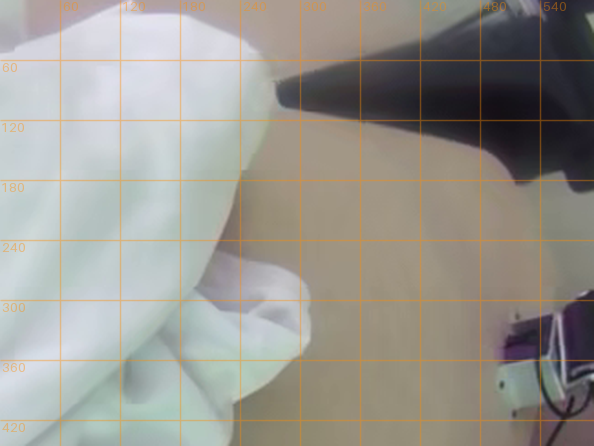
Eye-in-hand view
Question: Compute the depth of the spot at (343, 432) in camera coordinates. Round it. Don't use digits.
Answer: Thirty-nine centimetres.

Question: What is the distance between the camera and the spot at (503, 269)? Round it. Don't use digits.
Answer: Sixty-eight centimetres.

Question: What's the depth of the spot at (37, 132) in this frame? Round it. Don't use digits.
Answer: Twenty-three centimetres.

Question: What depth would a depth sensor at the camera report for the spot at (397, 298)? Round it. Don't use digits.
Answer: Forty-eight centimetres.

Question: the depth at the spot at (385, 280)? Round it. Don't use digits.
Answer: Forty-seven centimetres.

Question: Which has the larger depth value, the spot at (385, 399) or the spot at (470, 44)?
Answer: The spot at (385, 399).

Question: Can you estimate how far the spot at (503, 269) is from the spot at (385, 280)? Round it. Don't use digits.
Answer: Twenty-six centimetres.

